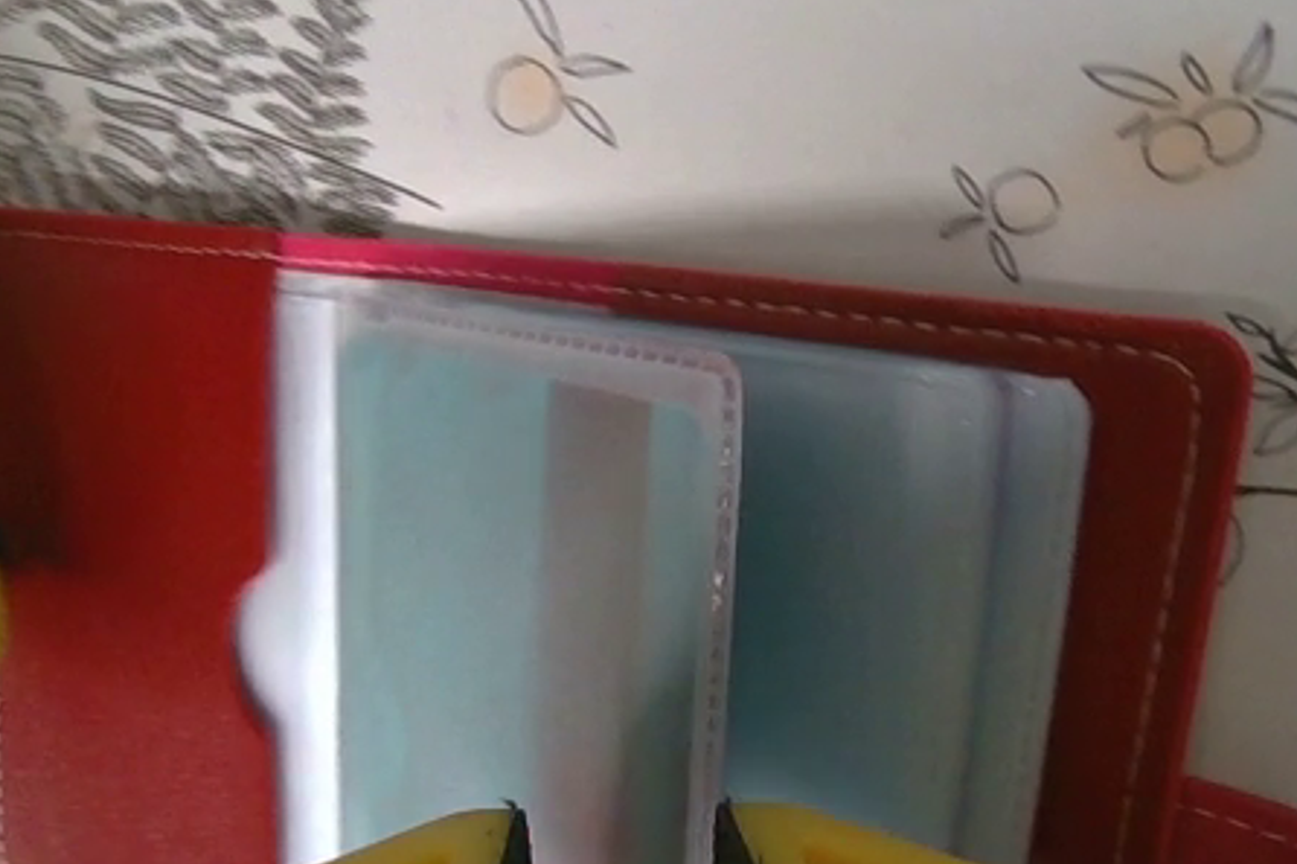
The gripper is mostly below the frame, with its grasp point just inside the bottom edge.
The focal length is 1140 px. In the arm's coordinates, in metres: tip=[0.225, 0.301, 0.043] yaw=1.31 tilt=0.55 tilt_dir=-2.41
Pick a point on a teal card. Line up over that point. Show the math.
Teal card: at (428, 571)
Going straight down, the gripper lands at: (700, 777)
Offset right in the image ≈ -0.033 m
Offset up in the image ≈ 0.015 m
Image right, in the arm's axes = (cos(yaw), sin(yaw)) = (cos(1.31), sin(1.31)) = (0.258, 0.966)
Image up, in the arm's axes = (-sin(yaw), cos(yaw)) = (-0.966, 0.258)
Move = offset right · image right + offset up · image up = -0.033 · (0.258, 0.966) + 0.015 · (-0.966, 0.258) = (-0.023, -0.028) m
New position = tip + move = (0.225, 0.301) + (-0.023, -0.028) = (0.202, 0.273) m
Distance to move = √((-0.023)² + (-0.028)²) = 0.036 m
Lined up to begin with (within 0.02 m)? 0.036 ≥ 0.02, so no
